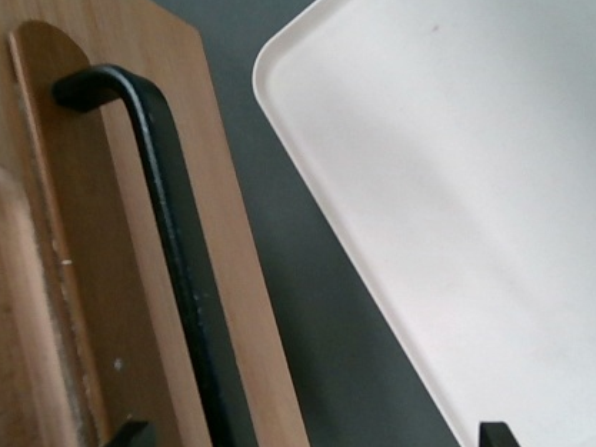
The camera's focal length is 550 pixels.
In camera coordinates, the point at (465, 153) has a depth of 15 inches.
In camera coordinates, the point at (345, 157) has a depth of 16 inches.
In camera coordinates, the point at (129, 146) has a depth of 8 inches.
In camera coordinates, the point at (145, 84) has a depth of 7 inches.
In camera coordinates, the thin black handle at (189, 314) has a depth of 7 inches.
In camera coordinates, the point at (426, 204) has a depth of 15 inches.
